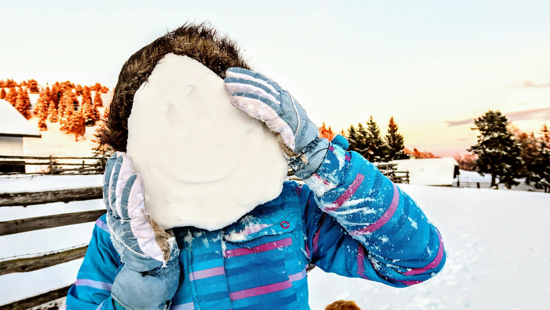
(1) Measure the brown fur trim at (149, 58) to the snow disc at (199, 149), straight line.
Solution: That's roughly 20.1 cm.
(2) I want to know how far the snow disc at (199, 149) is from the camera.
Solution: Around 50.0 cm.
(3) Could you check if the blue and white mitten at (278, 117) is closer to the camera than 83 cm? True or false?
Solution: True
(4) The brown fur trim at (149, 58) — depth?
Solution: The brown fur trim at (149, 58) sits about 54.4 cm away.
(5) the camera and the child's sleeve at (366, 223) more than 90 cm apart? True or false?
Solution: False
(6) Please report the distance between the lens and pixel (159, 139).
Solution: The depth is 50.2 cm.
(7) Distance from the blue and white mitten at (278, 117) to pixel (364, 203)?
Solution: About 20.5 cm apart.
